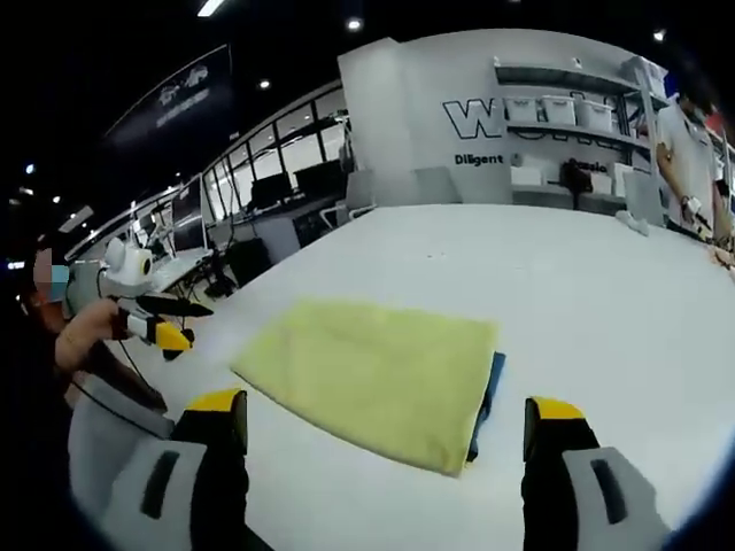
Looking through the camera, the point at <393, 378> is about 27.5cm away.
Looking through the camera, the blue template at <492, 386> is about 23.0cm away.
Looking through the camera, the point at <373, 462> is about 18.5cm away.
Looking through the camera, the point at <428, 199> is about 186.3cm away.
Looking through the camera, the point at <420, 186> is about 183.6cm away.
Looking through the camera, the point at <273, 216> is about 216.8cm away.
